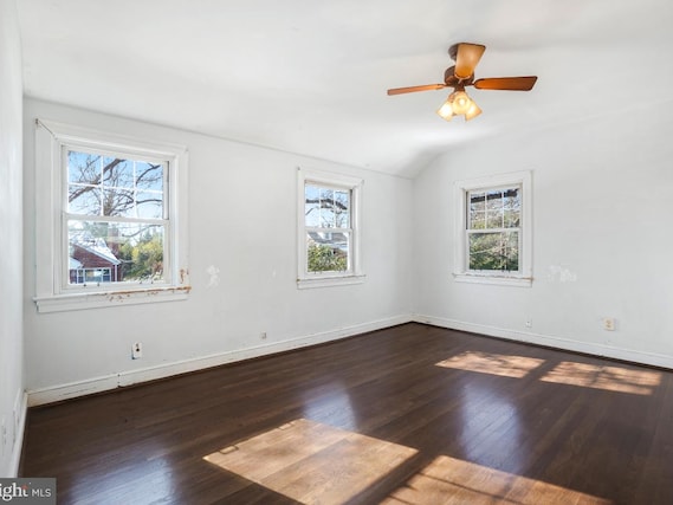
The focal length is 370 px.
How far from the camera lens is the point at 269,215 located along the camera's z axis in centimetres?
434

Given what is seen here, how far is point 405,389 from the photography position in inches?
127

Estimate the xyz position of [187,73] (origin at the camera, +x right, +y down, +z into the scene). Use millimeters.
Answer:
(-1164, -1400, 2957)

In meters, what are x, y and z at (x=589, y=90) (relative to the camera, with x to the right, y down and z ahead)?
(2.40, -1.54, 3.41)

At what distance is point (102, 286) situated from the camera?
132 inches

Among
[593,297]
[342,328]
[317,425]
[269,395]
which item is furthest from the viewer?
[342,328]

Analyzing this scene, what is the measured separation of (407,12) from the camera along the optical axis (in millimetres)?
2303

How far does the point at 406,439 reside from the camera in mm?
2386

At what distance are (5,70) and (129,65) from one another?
3.66ft

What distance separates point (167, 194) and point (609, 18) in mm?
3840

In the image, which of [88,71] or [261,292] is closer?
[88,71]

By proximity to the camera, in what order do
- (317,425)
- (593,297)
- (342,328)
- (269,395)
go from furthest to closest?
1. (342,328)
2. (593,297)
3. (269,395)
4. (317,425)

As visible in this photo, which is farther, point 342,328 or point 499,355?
point 342,328

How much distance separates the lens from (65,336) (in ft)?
10.2

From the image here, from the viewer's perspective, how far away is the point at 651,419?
2587mm

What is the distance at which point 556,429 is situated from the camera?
2467 millimetres

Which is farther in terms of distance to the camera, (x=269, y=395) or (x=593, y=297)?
(x=593, y=297)

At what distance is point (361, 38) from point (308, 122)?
1.47 m

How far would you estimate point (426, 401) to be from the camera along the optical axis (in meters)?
2.97

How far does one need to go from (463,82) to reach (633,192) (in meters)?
2.48

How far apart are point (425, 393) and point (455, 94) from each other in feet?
8.01

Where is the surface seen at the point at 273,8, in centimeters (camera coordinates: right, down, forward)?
(-38, -147, 226)

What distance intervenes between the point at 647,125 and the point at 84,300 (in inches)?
221
